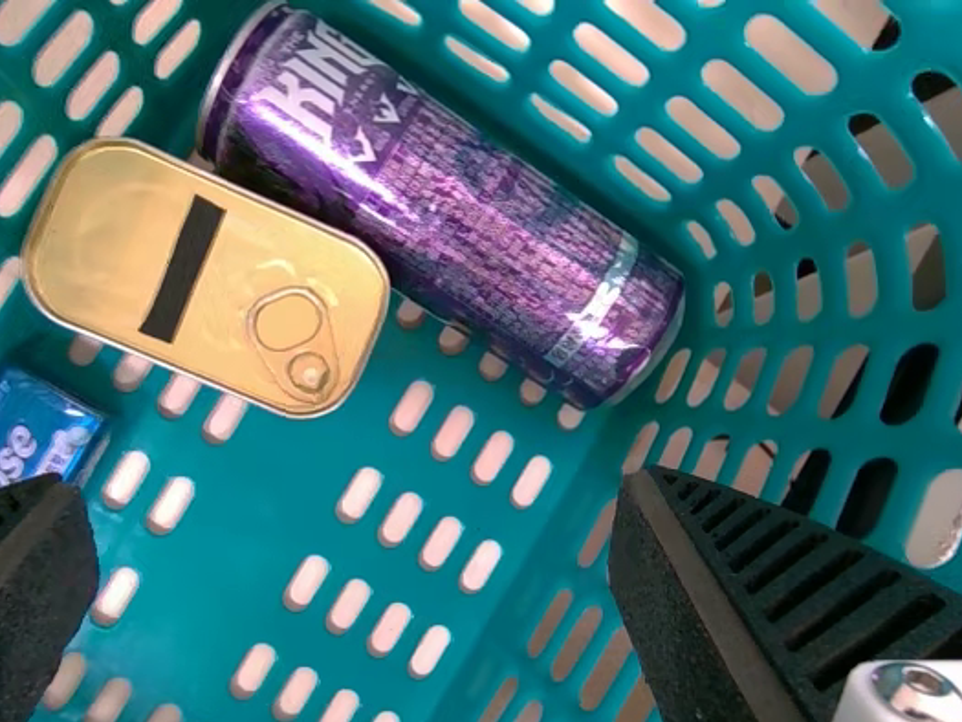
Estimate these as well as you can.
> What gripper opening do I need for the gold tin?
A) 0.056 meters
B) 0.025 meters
A)
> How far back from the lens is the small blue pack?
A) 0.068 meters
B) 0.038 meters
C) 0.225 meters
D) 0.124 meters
C)
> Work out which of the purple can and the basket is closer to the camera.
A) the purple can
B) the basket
A)
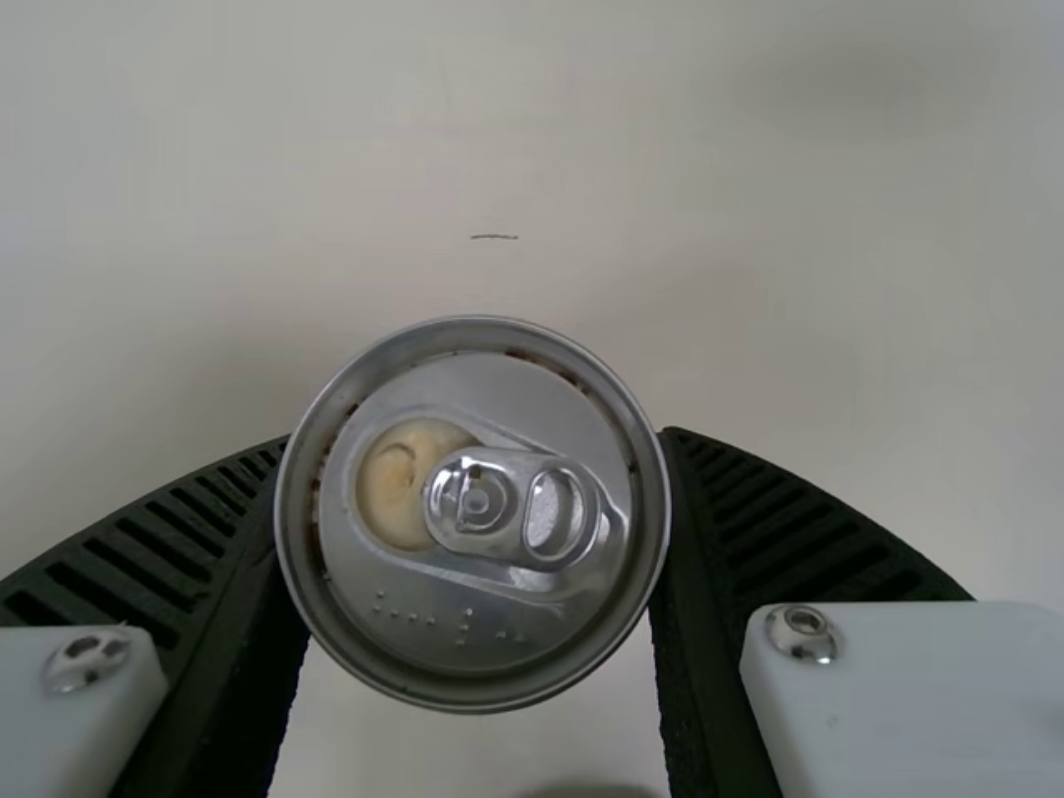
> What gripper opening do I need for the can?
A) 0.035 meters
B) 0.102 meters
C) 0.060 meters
C)
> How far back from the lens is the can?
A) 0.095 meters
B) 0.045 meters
A)
